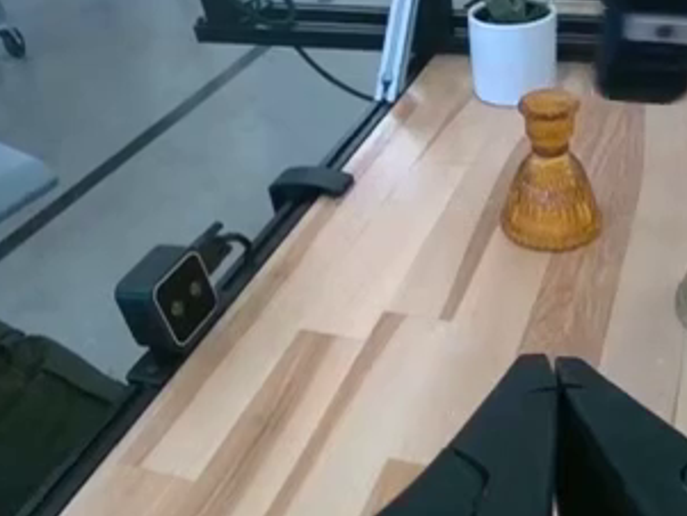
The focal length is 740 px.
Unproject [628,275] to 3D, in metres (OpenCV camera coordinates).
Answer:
(0.173, 0.010, 0.430)

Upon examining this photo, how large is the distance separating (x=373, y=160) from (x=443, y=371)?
0.771ft

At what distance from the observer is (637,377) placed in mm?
366

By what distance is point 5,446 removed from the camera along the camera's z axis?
46.9 centimetres

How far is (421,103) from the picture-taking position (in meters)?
0.654

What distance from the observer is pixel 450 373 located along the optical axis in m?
0.395

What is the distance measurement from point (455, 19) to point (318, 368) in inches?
17.02

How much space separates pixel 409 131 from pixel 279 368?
10.58 inches

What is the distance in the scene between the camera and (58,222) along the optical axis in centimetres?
213.4

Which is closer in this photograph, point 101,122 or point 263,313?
point 263,313

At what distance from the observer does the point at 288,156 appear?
2218 millimetres

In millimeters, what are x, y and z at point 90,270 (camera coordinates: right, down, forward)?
(-594, 30, 1932)

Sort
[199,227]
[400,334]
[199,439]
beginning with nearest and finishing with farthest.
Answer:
[199,439] < [400,334] < [199,227]

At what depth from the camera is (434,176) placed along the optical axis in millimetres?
555

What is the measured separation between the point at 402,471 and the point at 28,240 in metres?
1.920

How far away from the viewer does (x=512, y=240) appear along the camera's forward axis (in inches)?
18.77

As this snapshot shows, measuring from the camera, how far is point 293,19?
2.640ft

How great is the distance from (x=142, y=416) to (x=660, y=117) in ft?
1.443

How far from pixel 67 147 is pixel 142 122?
0.766 feet

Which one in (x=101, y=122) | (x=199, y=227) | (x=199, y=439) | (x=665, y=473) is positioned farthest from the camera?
(x=101, y=122)

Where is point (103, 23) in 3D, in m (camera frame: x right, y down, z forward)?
(-0.979, -0.982, 3.356)

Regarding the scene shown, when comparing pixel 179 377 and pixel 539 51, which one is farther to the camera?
pixel 539 51

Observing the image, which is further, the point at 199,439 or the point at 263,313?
the point at 263,313
